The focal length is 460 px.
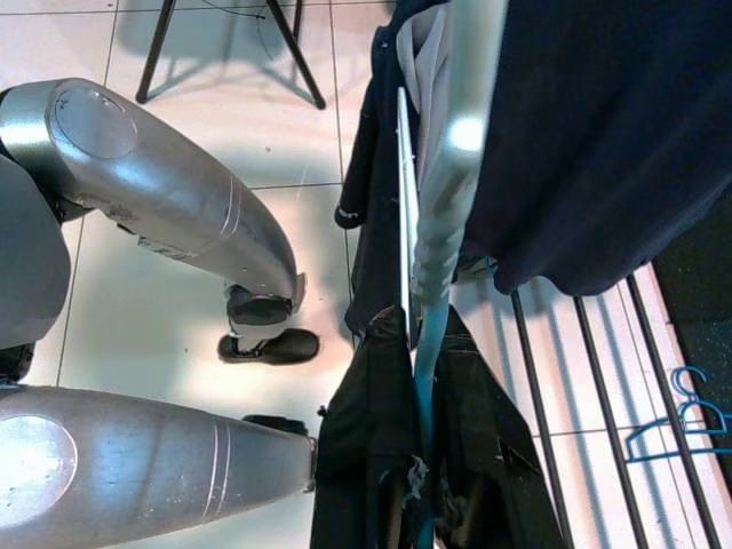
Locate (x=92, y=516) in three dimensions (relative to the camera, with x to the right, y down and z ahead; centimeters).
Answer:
(-15.2, 13.8, 25.4)

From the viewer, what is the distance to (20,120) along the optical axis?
0.28 meters

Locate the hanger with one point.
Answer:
[430, 287]

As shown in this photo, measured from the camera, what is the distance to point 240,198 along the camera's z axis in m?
0.42

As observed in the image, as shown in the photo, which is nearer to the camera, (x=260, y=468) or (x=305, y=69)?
(x=260, y=468)

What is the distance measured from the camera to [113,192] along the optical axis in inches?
12.48

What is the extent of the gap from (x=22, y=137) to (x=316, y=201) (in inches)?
27.08

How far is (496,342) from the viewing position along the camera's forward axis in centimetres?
85.0

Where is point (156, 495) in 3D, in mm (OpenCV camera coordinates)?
(-132, 143, 288)

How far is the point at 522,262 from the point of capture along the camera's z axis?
56.4 centimetres

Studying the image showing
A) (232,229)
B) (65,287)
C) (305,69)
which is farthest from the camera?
(305,69)

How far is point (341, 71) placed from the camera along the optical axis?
1088mm

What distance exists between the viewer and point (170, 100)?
1.07 meters

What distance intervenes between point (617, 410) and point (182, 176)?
79.6 centimetres

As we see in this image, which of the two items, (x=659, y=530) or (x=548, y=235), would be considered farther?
(x=659, y=530)

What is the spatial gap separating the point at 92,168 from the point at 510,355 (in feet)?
2.41

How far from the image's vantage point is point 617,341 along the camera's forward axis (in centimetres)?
84.1

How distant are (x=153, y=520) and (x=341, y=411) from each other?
0.945 feet
